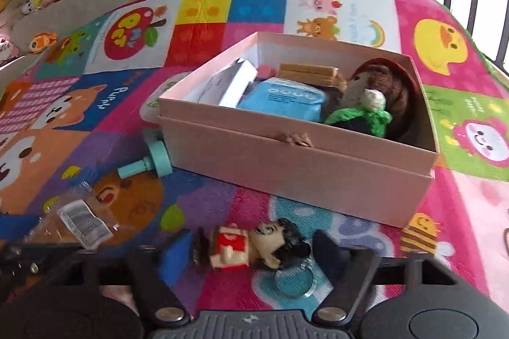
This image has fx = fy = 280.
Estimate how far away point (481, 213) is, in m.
0.18
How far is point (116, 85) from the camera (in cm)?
39.3
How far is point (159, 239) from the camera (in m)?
0.18
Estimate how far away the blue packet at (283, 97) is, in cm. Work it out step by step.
Real size ≈ 6.0 cm
Opposite edges: (251, 91), (321, 105)
Apparent size = √((321 - 251)² + (105 - 91)²) = 71 px
Depth = focal length · real size / apparent size = 280 · 6.0 / 71 = 23.7 cm
